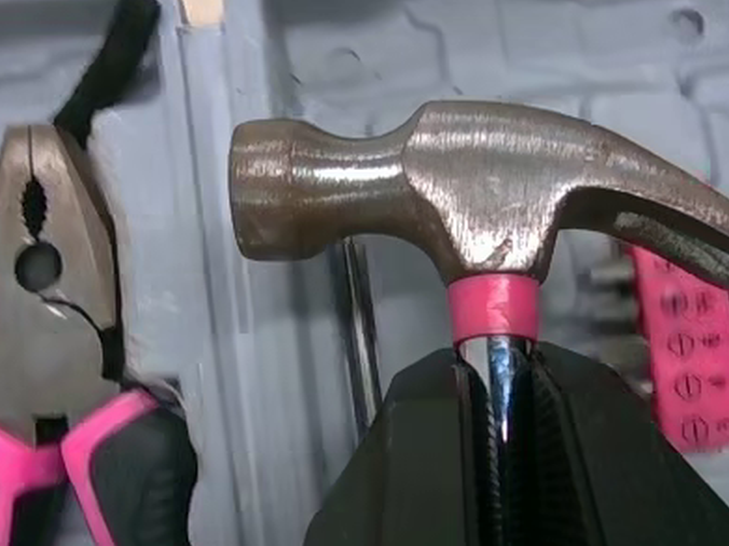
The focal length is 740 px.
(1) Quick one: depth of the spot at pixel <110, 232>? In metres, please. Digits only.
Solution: 0.145
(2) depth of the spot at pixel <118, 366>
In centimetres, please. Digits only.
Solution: 14.1
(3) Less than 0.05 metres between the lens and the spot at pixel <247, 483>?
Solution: no
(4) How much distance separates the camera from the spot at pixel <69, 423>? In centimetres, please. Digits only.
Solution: 14.0
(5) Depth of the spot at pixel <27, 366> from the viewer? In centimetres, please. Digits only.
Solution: 14.3
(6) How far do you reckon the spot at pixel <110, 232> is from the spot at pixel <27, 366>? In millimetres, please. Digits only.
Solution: 29
